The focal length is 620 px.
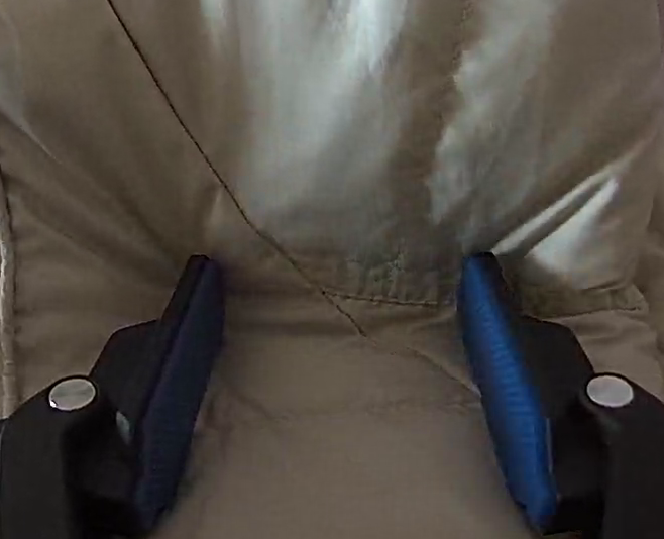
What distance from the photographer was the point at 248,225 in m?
0.116

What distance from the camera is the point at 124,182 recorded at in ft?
0.370

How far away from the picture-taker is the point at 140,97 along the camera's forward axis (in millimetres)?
108

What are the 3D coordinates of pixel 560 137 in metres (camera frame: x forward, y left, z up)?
(0.098, -0.039, 0.021)

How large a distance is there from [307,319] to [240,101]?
4.2 centimetres

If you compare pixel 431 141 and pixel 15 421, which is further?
pixel 431 141

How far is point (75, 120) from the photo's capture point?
10.6 cm

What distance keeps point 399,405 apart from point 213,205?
5.0 centimetres

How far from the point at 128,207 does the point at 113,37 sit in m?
0.032

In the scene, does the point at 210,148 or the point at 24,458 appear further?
the point at 210,148

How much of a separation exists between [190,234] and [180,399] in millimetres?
39

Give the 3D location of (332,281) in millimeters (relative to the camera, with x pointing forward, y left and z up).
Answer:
(118, 0, -2)

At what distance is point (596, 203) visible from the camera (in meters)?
0.102

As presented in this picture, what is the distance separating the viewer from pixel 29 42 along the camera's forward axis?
0.100m

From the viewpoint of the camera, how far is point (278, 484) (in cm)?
9.6

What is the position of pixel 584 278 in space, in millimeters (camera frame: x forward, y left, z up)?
(107, -46, -3)

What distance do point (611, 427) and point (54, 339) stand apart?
0.091m

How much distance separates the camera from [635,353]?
10.7 centimetres

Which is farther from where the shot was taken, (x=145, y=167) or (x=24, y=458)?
(x=145, y=167)

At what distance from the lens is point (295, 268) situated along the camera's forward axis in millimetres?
117

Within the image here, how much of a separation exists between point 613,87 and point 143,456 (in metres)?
0.093
